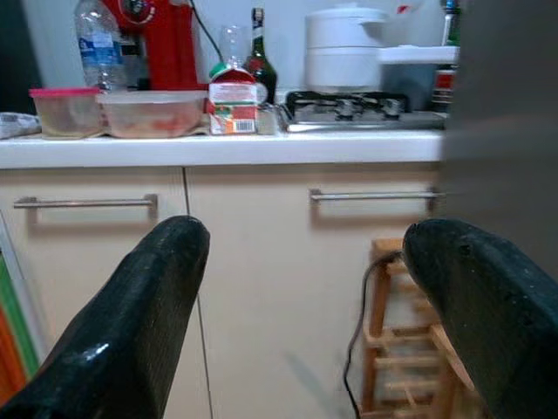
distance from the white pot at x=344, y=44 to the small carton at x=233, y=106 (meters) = 0.377
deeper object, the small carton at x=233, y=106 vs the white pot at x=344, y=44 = white pot
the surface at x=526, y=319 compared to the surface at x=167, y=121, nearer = surface at x=526, y=319
